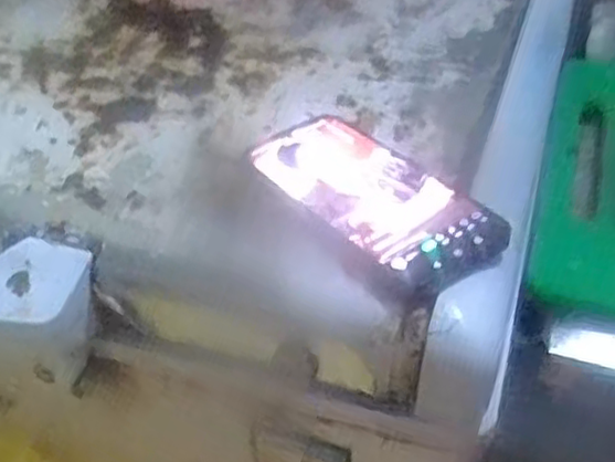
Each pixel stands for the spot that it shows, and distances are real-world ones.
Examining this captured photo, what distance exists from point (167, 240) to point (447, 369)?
0.17 m

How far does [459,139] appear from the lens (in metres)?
0.49

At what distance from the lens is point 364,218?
0.41m

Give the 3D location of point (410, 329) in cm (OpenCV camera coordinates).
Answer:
(5.0, 4.8, 37.5)

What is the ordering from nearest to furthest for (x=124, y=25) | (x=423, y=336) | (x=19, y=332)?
(x=423, y=336), (x=19, y=332), (x=124, y=25)

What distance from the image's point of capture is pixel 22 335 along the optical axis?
0.41 metres

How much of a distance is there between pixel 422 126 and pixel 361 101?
0.05 m

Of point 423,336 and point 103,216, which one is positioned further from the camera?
point 103,216

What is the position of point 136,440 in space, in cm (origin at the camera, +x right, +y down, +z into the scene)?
(-12.0, 14.7, 52.8)

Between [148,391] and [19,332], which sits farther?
[148,391]

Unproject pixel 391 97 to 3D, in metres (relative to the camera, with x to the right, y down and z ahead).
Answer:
(0.058, -0.092, 0.530)

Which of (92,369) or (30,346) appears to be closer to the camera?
(30,346)

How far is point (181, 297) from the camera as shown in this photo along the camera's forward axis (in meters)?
0.41

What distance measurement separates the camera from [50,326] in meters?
0.41

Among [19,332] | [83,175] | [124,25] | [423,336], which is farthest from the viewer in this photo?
[124,25]

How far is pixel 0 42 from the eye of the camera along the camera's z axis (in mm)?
630

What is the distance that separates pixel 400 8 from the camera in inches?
24.85

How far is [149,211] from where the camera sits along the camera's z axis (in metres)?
0.44

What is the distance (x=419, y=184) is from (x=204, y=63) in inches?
9.19

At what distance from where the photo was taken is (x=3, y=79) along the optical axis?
57.7cm

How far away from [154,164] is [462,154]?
0.20 metres

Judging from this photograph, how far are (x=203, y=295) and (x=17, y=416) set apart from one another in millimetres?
240

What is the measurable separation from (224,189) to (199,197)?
17mm
